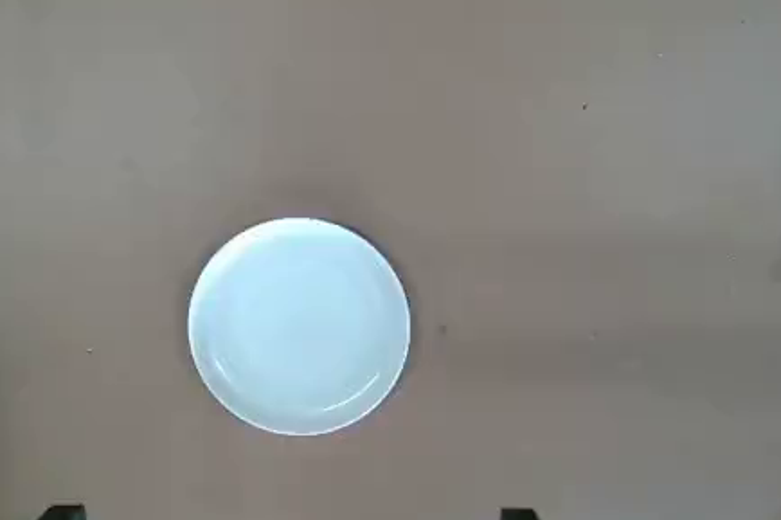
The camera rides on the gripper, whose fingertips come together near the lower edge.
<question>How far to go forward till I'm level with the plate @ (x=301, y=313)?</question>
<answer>43.2 cm</answer>
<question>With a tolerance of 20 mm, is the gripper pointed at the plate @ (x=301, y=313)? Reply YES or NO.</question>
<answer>NO</answer>
